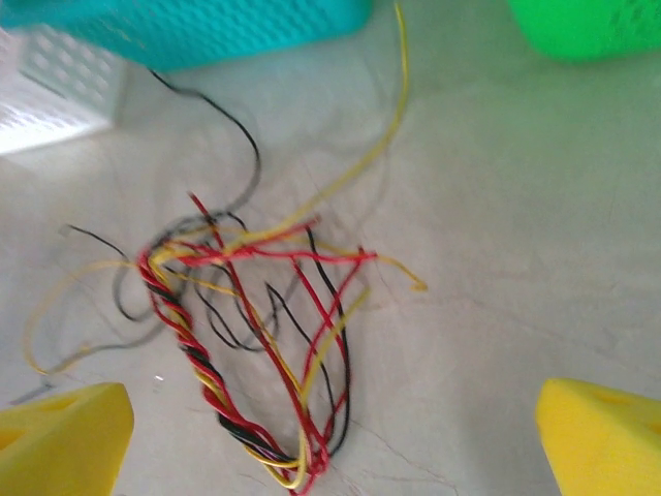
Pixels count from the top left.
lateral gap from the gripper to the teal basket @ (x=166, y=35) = left: 11 centimeters
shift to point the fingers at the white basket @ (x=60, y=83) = left: 21 centimeters and up: 5 centimeters
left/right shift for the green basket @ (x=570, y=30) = right: 10 centimeters
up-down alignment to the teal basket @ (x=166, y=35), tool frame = up: 8 centimeters
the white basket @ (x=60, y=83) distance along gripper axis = 26 centimeters
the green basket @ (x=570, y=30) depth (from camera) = 17 centimeters
